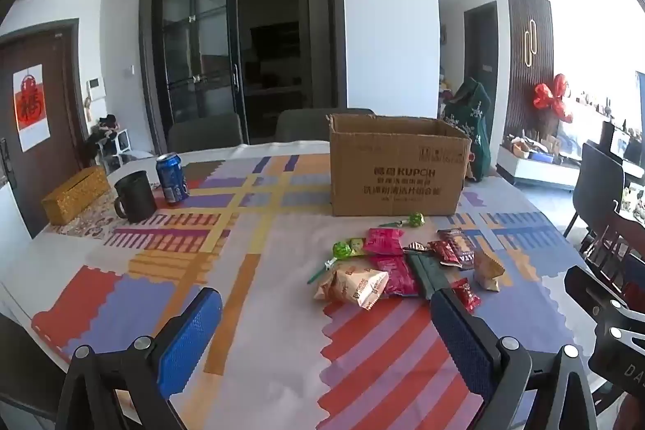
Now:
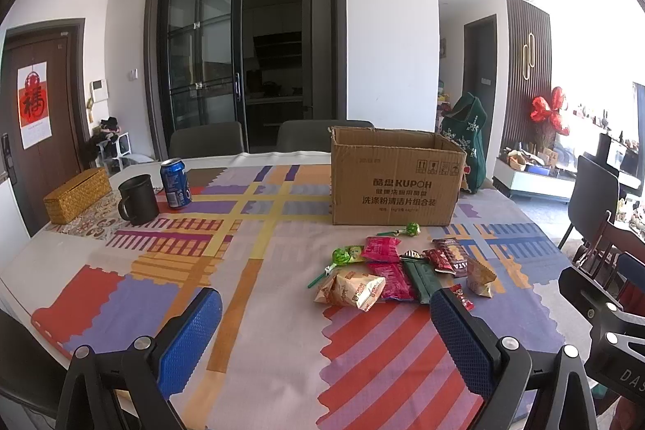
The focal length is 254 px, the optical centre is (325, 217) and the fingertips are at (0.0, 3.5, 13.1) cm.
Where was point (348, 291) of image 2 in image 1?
[348, 287]
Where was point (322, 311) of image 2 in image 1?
[322, 308]
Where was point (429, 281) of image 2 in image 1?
[434, 275]
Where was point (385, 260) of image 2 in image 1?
[388, 252]
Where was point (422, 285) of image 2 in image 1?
[427, 279]
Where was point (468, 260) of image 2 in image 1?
[475, 252]
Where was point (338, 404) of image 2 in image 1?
[339, 408]
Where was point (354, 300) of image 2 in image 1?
[355, 297]
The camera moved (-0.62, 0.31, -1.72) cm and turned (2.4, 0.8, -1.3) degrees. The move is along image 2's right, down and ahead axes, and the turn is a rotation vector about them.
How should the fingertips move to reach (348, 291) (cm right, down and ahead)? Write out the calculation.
Match in image 1: (348, 287)
Lens distortion: small
Corrected for the turn = (348, 287) rotated by (-2.4, -0.8, 1.3) degrees = (343, 299)
Shift in y = 299 − 291 = 8 px, too small to triangulate
Depth ≈ 27.3 cm
Right of the camera ≈ 2.5 cm
Down from the camera ≈ 8.2 cm
Offset = (right, down, depth) − fingertips = (2.5, 8.2, 27.3) − (0.0, 3.5, 13.1) = (2.5, 4.7, 14.2) cm
Between the fingers? no
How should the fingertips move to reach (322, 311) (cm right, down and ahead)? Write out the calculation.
Match in image 1: (322, 308)
Lens distortion: small
Corrected for the turn = (322, 308) rotated by (-2.4, -0.8, 1.3) degrees = (316, 320)
Shift in y = 320 − 311 = 9 px, too small to triangulate
Depth ≈ 29.3 cm
Right of the camera ≈ -0.5 cm
Down from the camera ≈ 11.4 cm
Offset = (right, down, depth) − fingertips = (-0.5, 11.4, 29.3) − (0.0, 3.5, 13.1) = (-0.5, 7.9, 16.2) cm
Between the fingers? no
